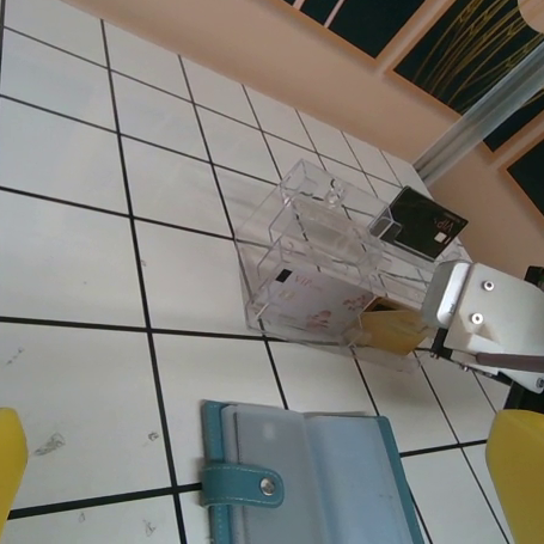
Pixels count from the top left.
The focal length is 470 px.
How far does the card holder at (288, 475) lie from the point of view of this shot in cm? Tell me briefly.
Approximately 29.2cm.
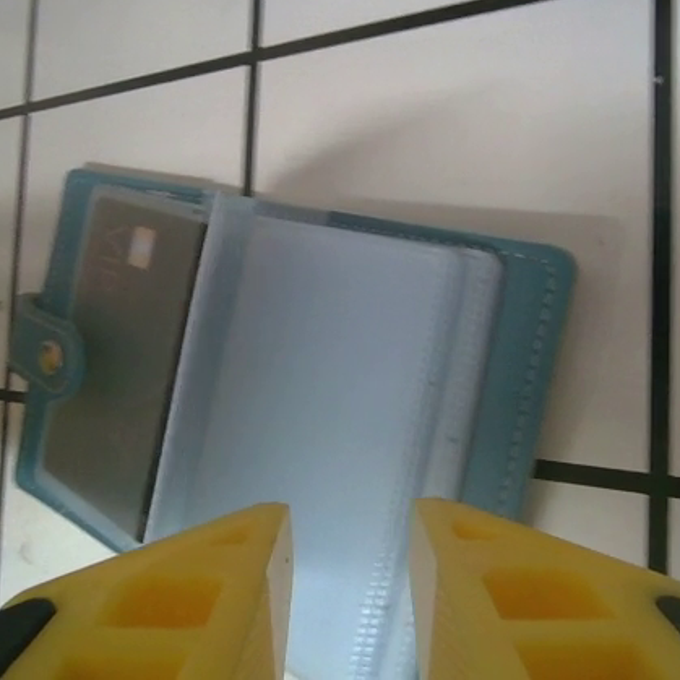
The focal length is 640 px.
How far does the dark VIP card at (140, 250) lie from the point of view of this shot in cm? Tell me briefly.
Approximately 17.5cm.
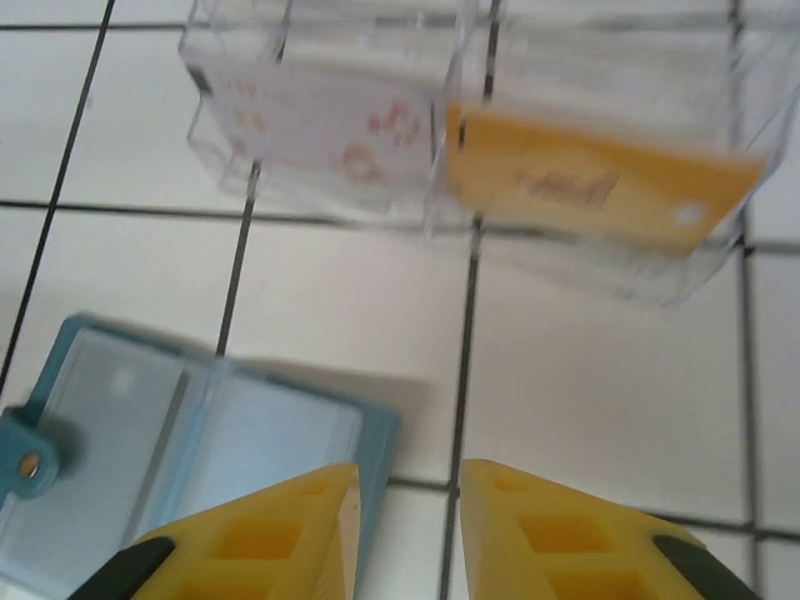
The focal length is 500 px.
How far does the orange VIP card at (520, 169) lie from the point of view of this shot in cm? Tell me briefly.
Approximately 16.6cm.
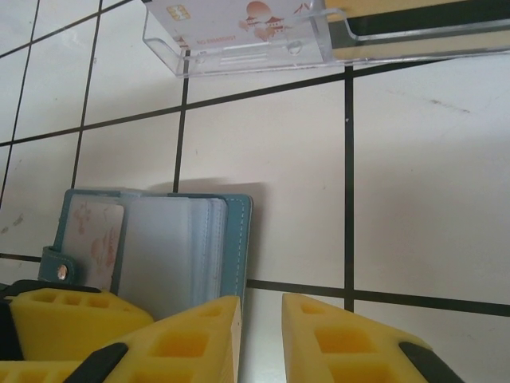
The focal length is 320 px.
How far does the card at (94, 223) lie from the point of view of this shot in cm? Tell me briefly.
Approximately 19.7cm.
